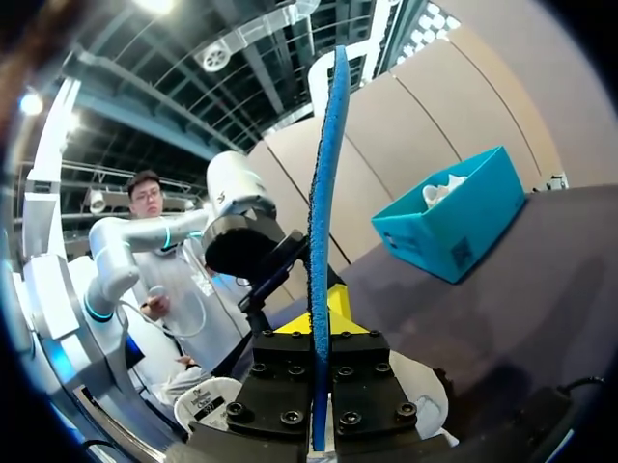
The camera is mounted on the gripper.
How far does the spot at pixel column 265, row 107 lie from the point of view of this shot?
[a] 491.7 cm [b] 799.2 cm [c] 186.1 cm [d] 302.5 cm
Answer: a
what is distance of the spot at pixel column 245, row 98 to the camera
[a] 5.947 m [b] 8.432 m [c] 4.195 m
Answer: c
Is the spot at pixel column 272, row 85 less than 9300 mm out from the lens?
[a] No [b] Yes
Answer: b
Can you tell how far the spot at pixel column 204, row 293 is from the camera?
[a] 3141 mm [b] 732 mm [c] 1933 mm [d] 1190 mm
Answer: b
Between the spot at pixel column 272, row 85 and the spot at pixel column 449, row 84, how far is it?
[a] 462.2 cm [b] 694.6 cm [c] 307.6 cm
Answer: a
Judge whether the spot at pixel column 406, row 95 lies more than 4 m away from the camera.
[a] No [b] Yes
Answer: a
